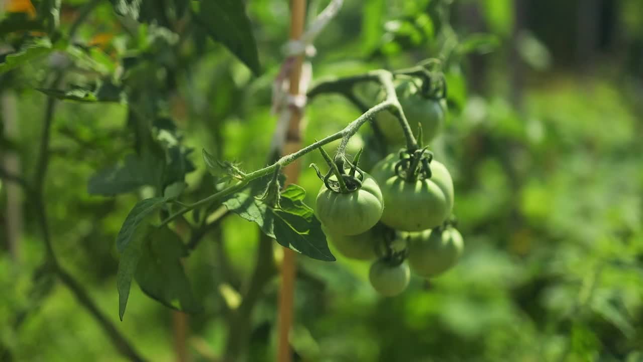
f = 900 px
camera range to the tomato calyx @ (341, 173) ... 22 inches.
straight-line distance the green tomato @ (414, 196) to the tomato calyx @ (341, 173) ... 2 inches.
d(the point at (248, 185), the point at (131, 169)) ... 5 inches.
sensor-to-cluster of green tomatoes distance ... 23 inches.
